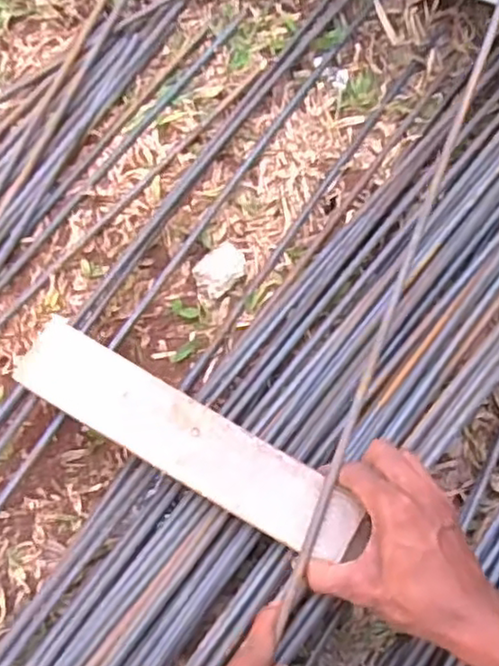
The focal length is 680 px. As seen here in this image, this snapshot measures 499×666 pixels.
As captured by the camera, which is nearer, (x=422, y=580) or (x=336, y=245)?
(x=422, y=580)

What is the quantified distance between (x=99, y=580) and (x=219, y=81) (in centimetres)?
48.5

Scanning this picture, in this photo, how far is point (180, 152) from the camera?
66.7cm

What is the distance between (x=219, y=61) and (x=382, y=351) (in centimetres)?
34.9

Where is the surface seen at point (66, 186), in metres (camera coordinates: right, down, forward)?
(-0.176, -0.140, 0.665)

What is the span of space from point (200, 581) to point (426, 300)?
30.1 centimetres

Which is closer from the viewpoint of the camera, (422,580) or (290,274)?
(422,580)

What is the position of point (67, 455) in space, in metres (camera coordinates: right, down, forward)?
(-0.157, 0.106, 0.588)

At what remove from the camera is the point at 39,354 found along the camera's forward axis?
516mm

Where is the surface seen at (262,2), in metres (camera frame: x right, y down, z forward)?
(0.014, -0.344, 0.724)

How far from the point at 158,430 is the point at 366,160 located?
37.3 centimetres

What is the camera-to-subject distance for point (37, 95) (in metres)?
0.675

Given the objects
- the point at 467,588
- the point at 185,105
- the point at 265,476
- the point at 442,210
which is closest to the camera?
the point at 467,588

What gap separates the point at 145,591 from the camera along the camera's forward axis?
1.687 ft

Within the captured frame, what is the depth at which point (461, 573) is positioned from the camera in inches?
16.35

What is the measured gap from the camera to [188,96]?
0.690 meters

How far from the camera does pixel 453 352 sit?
0.562 metres

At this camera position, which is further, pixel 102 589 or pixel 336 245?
pixel 336 245

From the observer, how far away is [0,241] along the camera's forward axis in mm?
648

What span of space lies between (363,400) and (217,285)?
0.177m

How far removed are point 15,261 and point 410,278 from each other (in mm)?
365

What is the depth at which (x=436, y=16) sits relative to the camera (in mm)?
751

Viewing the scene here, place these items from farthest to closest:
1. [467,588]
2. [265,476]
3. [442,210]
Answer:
[442,210], [265,476], [467,588]
